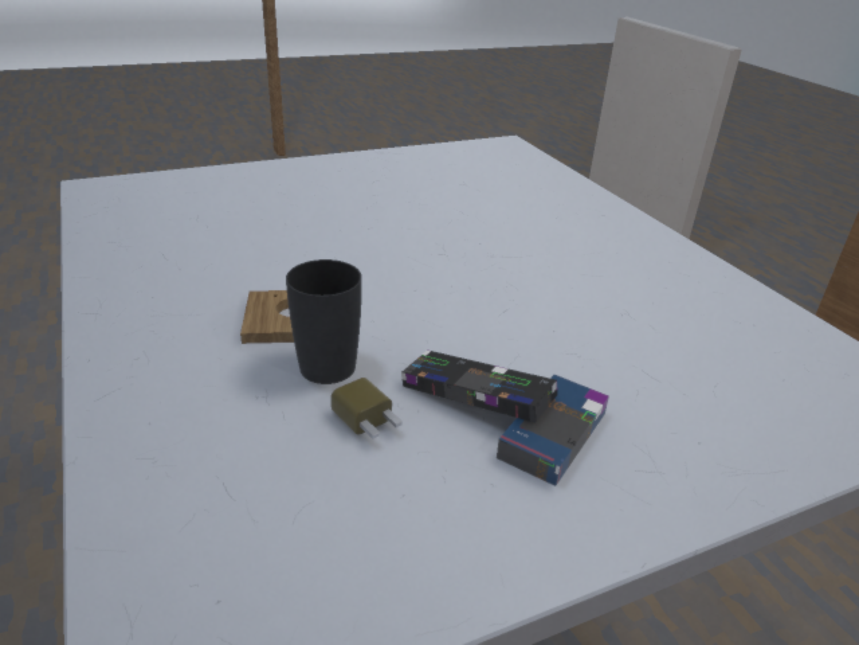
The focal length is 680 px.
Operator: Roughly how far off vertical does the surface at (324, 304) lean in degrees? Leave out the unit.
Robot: 1
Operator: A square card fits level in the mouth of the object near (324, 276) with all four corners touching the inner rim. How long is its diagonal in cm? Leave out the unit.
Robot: 6.0
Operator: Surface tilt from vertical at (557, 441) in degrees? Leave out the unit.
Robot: 90
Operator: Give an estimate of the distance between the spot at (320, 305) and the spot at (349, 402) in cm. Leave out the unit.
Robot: 8.1
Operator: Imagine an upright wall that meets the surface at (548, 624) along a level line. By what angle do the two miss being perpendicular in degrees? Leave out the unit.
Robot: 90
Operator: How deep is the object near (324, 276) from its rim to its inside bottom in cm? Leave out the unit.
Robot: 8.7
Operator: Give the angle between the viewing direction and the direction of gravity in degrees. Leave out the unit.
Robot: 57
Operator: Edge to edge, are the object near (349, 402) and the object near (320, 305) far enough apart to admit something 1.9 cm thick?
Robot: yes
